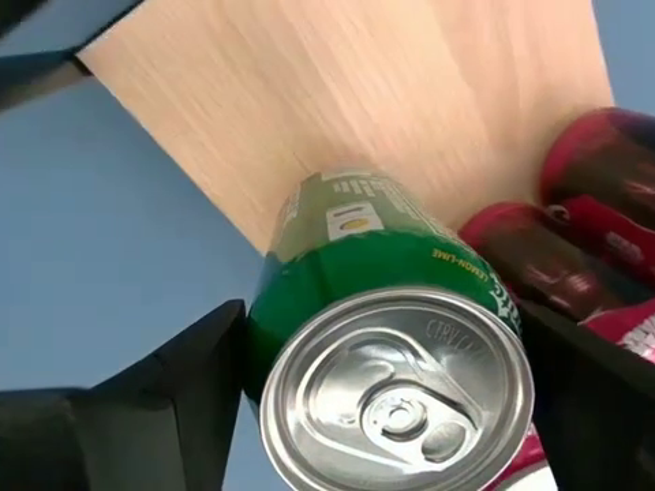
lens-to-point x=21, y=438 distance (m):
0.04
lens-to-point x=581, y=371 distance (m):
0.07
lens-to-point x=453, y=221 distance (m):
0.24
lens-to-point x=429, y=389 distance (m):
0.08
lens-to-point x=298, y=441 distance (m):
0.08
